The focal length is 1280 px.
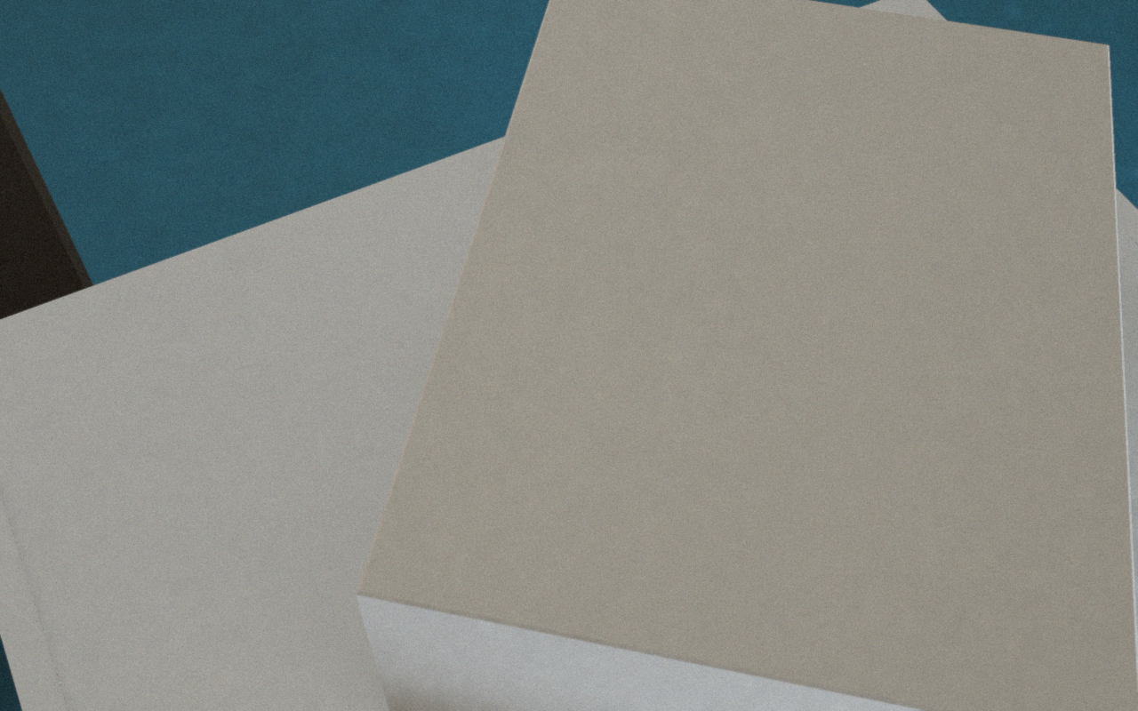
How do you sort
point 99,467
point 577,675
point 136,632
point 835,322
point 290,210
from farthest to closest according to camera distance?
point 290,210 > point 99,467 > point 136,632 > point 835,322 > point 577,675

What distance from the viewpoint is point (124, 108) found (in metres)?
2.42

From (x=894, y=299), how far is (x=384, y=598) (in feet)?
0.49

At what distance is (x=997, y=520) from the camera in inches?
11.58

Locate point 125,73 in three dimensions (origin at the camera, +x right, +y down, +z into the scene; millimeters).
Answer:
(-858, -547, 2473)

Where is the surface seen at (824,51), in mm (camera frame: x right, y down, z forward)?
(77, -91, 382)

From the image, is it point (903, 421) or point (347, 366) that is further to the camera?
point (347, 366)

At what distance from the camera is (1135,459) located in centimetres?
39.7

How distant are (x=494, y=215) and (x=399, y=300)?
0.09 m

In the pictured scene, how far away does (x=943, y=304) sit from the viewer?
0.33m

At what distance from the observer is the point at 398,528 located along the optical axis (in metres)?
0.29

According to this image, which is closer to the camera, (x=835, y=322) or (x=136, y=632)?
(x=835, y=322)

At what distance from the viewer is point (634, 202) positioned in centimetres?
34.7

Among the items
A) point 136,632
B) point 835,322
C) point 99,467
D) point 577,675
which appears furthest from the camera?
point 99,467

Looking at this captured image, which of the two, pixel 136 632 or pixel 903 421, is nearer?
pixel 903 421

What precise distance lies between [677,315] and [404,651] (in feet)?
0.35

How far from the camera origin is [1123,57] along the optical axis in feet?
8.36

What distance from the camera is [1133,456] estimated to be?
1.305 ft

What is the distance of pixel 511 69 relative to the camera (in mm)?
2498

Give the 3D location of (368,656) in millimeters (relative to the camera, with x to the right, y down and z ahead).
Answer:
(-56, 84, 357)

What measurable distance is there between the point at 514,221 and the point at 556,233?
1.2 cm

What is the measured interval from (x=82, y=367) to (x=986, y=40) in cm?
30.0

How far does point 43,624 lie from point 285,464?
81 millimetres
